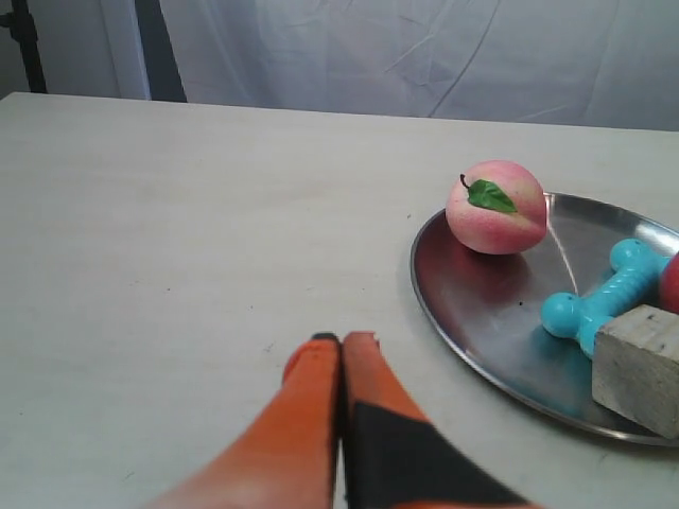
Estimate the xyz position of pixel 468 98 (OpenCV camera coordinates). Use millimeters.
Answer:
(201, -205, 808)

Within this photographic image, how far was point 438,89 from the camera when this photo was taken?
0.80 metres

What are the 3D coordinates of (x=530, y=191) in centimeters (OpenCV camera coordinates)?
(14.8, -3.0, 40.2)

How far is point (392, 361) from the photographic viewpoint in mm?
345

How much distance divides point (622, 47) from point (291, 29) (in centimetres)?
47.5

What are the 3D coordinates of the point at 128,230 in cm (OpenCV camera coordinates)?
(-17.9, 0.0, 44.9)

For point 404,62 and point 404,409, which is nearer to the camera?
point 404,409

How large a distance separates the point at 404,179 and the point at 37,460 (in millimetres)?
391

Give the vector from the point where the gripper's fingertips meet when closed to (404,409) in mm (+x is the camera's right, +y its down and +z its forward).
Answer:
(9, -3, -36)

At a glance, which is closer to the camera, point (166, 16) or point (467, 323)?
point (467, 323)

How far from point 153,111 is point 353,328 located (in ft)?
1.41

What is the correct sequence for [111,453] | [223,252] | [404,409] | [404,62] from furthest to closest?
[404,62] > [223,252] > [111,453] > [404,409]

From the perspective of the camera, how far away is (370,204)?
1.647 ft

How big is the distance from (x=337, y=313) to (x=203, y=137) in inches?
12.49

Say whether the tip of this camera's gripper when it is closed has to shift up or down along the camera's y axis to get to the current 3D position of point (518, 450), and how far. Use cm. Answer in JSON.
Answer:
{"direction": "down", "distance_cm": 9.1}

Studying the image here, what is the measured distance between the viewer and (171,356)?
341mm

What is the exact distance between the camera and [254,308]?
1.243 feet

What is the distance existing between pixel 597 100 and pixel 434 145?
353mm

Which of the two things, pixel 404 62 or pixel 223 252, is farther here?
pixel 404 62

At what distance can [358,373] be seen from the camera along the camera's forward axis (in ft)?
0.31

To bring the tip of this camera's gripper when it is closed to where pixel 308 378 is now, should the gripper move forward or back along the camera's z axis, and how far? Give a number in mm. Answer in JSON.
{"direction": "back", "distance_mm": 27}

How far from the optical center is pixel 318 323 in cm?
36.9

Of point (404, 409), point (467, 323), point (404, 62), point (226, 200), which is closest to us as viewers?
point (404, 409)

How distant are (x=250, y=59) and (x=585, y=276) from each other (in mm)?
583

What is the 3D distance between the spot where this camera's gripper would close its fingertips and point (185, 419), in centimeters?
21.9

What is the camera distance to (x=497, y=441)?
300mm

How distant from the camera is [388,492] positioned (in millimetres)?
61
